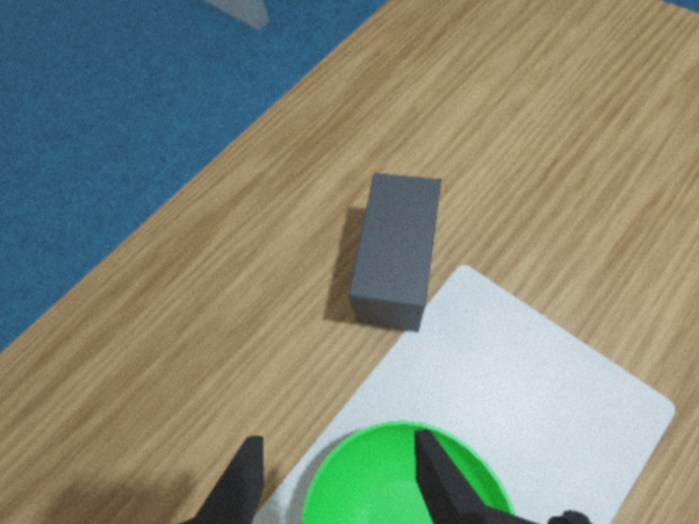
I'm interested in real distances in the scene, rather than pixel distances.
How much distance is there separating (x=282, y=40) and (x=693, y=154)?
1.690 metres

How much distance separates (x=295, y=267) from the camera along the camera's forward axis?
1.409 feet

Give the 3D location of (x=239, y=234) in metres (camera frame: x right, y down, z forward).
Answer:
(-0.128, -0.031, 0.454)

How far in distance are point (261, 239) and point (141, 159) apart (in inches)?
53.61

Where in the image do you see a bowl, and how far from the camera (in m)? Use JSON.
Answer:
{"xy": [383, 511], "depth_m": 0.324}

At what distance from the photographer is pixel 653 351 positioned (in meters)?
0.359

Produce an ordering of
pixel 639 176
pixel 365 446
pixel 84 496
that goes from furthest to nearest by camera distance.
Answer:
1. pixel 639 176
2. pixel 84 496
3. pixel 365 446

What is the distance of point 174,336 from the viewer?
0.411 meters

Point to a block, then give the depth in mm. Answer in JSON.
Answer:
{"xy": [395, 251], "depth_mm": 331}

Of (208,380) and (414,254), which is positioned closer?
(414,254)

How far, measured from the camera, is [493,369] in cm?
36.5

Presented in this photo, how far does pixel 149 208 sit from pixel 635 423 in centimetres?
151.7

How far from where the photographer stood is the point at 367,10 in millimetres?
1752

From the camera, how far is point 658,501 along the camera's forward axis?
313mm

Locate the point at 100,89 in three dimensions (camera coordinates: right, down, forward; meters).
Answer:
(-1.103, -0.761, 1.731)

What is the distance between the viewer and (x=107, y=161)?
5.104ft

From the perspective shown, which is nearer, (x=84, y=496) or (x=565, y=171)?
(x=84, y=496)

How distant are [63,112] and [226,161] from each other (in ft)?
5.586

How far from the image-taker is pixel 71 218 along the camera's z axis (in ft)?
4.784
